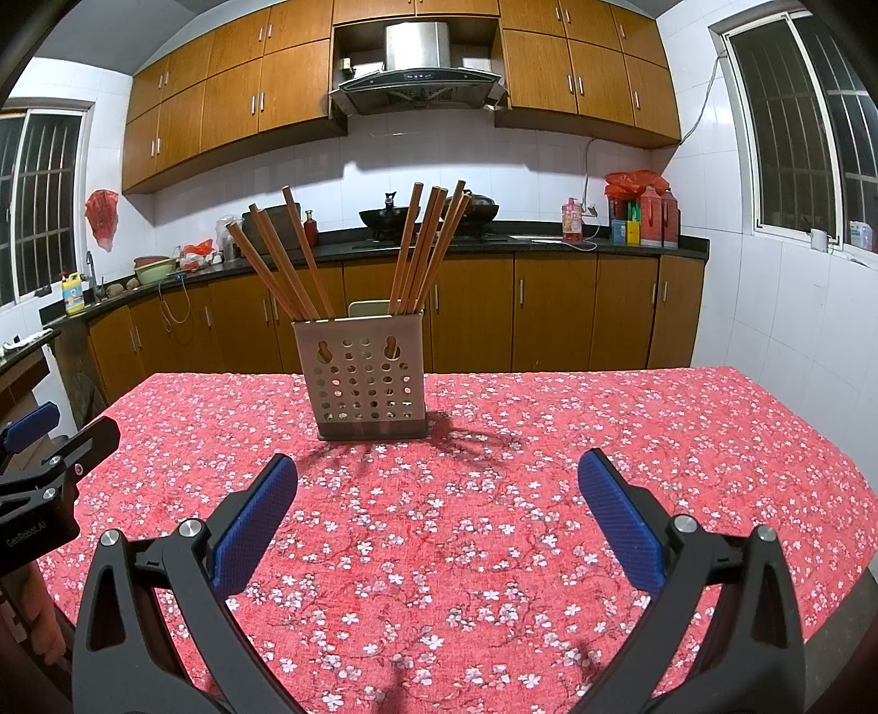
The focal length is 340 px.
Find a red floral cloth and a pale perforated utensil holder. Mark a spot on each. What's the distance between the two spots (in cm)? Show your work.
Red floral cloth: pixel (449, 571), depth ~ 21.2 cm
Pale perforated utensil holder: pixel (364, 385), depth ~ 34.9 cm
Gap in the image plane ~ 15.3 cm
Depth gap = 34.9 - 21.2 = 13.7 cm
Straight-line distance = sqrt(gap in the image plane**2 + depth gap**2) = sqrt(15.3**2 + 13.7**2) = 20.5 cm
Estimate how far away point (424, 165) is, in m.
1.767
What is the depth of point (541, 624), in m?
0.163
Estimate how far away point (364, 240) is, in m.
1.897
